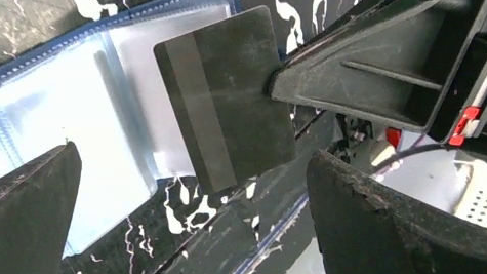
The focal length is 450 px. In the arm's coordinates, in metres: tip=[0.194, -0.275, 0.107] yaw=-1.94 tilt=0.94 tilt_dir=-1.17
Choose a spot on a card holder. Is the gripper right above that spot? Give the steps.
Card holder: at (66, 110)
Spot straight below the gripper: (68, 102)
Gap right in the image ≈ -0.001 m
Gap up in the image ≈ -0.003 m
Image right, in the arm's axes = (cos(yaw), sin(yaw)) = (cos(-1.94), sin(-1.94)) = (-0.361, -0.933)
Image up, in the arm's axes = (-sin(yaw), cos(yaw)) = (0.933, -0.361)
Move = gap right × image right + gap up × image up = -0.001 × (-0.361, -0.933) + (-0.003) × (0.933, -0.361) = (-0.002, 0.002) m
Goal = tip + move = (0.194, -0.275) + (-0.002, 0.002) = (0.192, -0.273) m
Length of the move = √((-0.002)² + 0.002²) = 0.003 m
Lined up (within 0.02 m)? 0.003 < 0.02, so yes
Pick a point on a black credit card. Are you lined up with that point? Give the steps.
Black credit card: at (226, 100)
Spot straight below the gripper: (68, 102)
Gap right in the image ≈ 0.052 m
Gap up in the image ≈ 0.002 m
Image right, in the arm's axes = (cos(yaw), sin(yaw)) = (cos(-1.94), sin(-1.94)) = (-0.361, -0.933)
Image up, in the arm's axes = (-sin(yaw), cos(yaw)) = (0.933, -0.361)
Move = gap right × image right + gap up × image up = 0.052 × (-0.361, -0.933) + 0.002 × (0.933, -0.361) = (-0.017, -0.049) m
Goal = tip + move = (0.194, -0.275) + (-0.017, -0.049) = (0.177, -0.324) m
Length of the move = √((-0.017)² + (-0.049)²) = 0.052 m
Lined up (within 0.02 m)? 0.052 ≥ 0.02, so no
